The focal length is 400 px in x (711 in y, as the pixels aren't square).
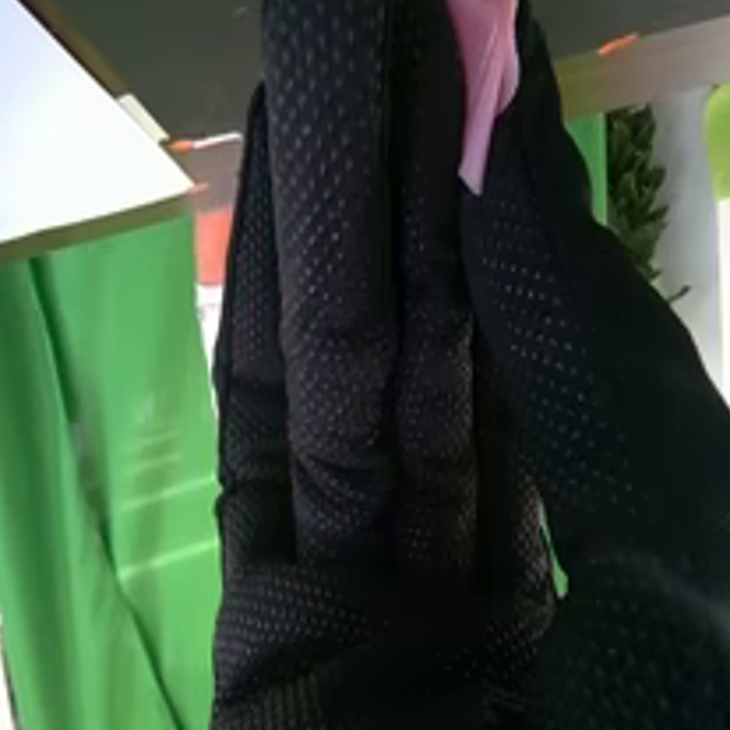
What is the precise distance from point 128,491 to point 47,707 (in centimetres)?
42.9

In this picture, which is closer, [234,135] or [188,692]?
[234,135]

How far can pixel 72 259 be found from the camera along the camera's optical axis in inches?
42.39

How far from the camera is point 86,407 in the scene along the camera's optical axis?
1.145m

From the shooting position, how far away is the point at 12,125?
16.2cm

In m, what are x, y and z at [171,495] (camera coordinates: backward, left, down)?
(-1.174, 0.566, 0.215)

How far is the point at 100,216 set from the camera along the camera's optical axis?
28.1 cm

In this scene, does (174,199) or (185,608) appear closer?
(174,199)

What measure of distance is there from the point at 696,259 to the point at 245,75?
10.245ft

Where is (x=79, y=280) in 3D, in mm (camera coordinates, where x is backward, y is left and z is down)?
(-1088, 773, -129)

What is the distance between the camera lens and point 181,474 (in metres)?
1.161

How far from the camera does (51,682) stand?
1.181 metres

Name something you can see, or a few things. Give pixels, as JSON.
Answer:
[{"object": "pink flower", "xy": [484, 79]}]

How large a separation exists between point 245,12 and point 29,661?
1.460 meters

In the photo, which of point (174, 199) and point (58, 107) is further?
point (174, 199)

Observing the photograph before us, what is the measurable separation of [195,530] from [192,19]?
118.9cm

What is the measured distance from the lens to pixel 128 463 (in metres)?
1.162

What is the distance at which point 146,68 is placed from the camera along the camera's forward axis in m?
0.152
